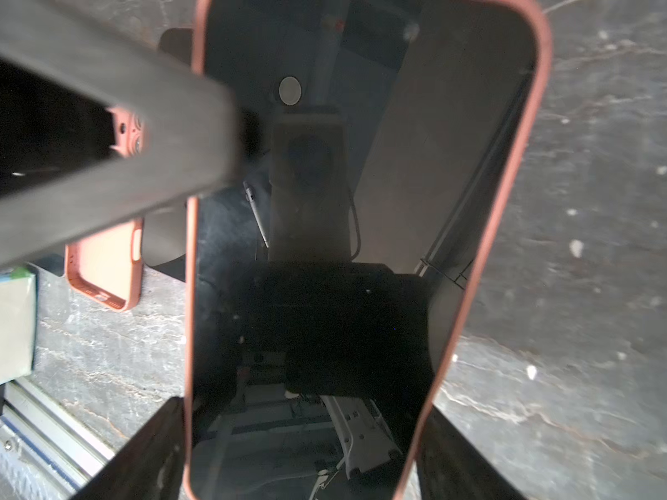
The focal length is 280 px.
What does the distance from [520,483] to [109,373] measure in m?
0.29

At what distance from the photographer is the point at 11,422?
0.26m

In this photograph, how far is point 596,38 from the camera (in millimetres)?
130

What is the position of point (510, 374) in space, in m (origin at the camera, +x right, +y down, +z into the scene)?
(0.086, 0.058, 0.150)

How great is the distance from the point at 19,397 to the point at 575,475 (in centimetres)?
45.8

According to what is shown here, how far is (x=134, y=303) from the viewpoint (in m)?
0.20

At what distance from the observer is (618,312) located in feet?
0.45

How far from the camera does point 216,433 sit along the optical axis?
8.2 cm

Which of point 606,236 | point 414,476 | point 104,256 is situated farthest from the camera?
point 104,256

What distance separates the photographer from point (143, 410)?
21.3cm

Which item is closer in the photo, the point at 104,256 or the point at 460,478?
the point at 460,478

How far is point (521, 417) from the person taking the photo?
0.494 feet

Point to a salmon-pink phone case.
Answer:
[506, 176]

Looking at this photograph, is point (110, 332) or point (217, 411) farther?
point (110, 332)

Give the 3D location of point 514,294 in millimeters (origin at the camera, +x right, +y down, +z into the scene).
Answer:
(85, 20, 146)

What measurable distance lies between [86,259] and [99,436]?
0.15 meters

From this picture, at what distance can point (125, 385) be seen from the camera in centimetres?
21.5

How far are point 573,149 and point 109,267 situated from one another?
0.30 m
